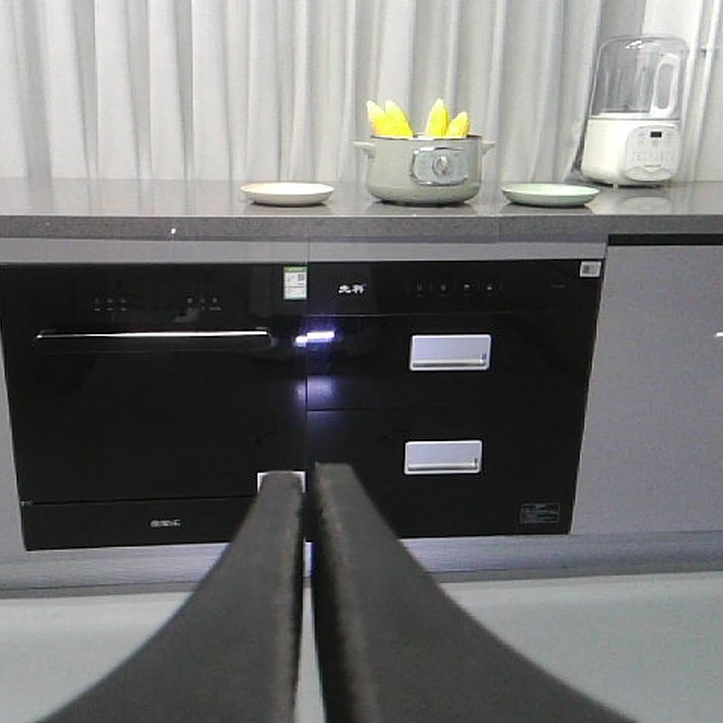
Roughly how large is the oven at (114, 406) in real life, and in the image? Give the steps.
Real span ~ 57.4 cm
Edges: (9, 406), (302, 406)
Span in the image = 302 - 9 = 293 px
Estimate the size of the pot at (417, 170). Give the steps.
Real span ~ 22.6 cm
Edges: (368, 170), (479, 170)
Span in the image = 479 - 368 = 111 px
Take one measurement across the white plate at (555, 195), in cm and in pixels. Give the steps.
Real span ~ 17.7 cm
Edges: (505, 195), (595, 195)
Span in the image = 595 - 505 = 90 px
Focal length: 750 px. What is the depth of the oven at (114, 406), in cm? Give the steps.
Depth = focal length * real span / span in the image = 750 * 57.4 / 293 = 146.9 cm
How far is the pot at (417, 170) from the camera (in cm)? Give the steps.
Depth = focal length * real span / span in the image = 750 * 22.6 / 111 = 152.7 cm
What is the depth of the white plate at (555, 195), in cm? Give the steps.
Depth = focal length * real span / span in the image = 750 * 17.7 / 90 = 147.5 cm
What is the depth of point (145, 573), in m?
1.616
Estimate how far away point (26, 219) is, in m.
1.372
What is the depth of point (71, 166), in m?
1.966
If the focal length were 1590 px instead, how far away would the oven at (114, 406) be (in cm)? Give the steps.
Depth = focal length * real span / span in the image = 1590 * 57.4 / 293 = 311.5 cm
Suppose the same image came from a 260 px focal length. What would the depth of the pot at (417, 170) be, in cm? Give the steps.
Depth = focal length * real span / span in the image = 260 * 22.6 / 111 = 52.9 cm
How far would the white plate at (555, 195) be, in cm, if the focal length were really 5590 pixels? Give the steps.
Depth = focal length * real span / span in the image = 5590 * 17.7 / 90 = 1099.4 cm
